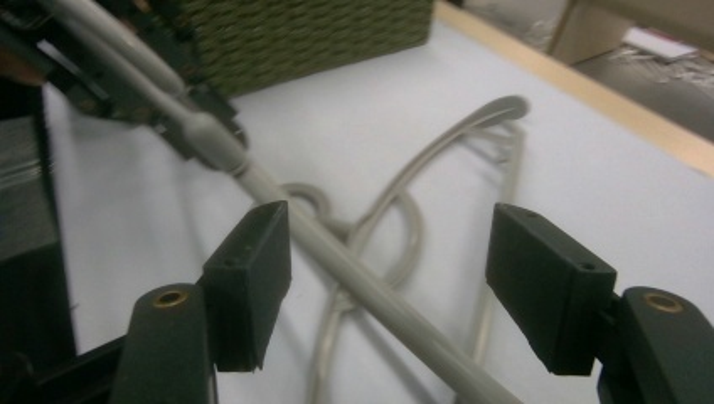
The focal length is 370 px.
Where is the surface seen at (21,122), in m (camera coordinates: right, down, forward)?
(-1.160, -0.276, 1.259)

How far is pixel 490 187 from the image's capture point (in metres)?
0.312

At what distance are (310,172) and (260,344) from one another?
0.250m

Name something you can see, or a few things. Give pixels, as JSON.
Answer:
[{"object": "bar", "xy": [354, 278]}]

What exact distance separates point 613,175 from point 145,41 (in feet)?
1.212

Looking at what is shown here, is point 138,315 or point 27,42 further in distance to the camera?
point 27,42

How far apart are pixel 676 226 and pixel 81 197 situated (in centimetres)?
47.4

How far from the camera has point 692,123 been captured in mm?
1597

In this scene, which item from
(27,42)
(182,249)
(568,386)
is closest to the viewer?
(27,42)

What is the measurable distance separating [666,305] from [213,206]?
0.281 meters

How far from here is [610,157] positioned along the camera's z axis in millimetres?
342

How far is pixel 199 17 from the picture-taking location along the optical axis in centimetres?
32.0

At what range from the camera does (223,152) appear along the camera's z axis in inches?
7.26

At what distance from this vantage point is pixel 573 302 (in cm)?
7.2

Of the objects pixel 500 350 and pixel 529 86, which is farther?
pixel 529 86

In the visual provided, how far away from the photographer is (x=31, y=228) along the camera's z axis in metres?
0.985

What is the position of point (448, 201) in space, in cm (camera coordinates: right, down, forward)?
(7.5, -0.1, 30.0)

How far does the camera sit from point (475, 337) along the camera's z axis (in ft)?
0.736
